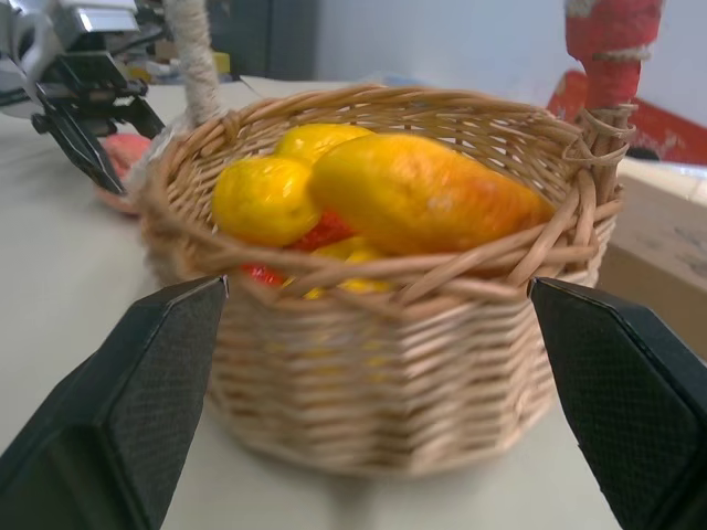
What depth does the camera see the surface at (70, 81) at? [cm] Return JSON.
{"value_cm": 29.4}
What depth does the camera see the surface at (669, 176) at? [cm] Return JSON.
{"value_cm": 47.4}
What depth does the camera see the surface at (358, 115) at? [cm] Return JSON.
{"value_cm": 27.6}
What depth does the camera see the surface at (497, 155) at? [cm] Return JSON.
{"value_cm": 25.7}
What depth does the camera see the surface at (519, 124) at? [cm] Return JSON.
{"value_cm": 24.3}
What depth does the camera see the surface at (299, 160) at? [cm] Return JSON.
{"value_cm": 20.2}
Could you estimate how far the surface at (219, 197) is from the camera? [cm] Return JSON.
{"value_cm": 19.7}
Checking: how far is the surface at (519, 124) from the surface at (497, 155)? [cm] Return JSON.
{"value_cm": 2.1}
